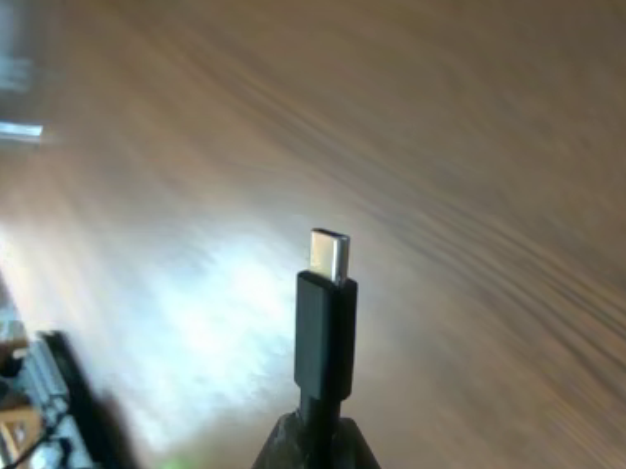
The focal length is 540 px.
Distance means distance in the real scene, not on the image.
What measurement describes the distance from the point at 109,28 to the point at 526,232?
490mm

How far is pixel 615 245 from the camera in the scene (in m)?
0.229

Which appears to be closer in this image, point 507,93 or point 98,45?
point 507,93

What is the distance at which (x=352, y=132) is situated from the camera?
0.333 m

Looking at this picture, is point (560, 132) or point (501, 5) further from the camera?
point (501, 5)

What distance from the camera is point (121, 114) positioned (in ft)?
1.737

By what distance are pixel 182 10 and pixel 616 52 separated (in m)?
0.364

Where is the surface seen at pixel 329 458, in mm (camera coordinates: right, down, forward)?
(2, 33, 78)

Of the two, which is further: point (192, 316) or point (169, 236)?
point (169, 236)

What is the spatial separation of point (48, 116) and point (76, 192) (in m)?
0.135

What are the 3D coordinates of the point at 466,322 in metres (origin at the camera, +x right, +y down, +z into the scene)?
(0.078, 0.045, 0.270)

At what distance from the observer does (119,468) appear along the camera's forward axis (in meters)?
0.470

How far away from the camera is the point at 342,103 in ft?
1.121

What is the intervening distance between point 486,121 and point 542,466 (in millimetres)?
169

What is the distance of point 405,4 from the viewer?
317 mm

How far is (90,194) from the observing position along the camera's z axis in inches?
22.02

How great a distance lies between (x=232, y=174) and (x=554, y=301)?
0.818 feet

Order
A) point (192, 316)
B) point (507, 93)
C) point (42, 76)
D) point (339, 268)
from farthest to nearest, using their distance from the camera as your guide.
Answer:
point (42, 76) → point (192, 316) → point (507, 93) → point (339, 268)

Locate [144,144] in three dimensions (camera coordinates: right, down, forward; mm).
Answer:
(-154, -82, 496)

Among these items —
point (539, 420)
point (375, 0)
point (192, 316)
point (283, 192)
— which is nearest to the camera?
point (539, 420)

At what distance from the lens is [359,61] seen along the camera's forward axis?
336 mm

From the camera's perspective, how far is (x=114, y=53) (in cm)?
55.2

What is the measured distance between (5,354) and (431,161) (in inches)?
72.96
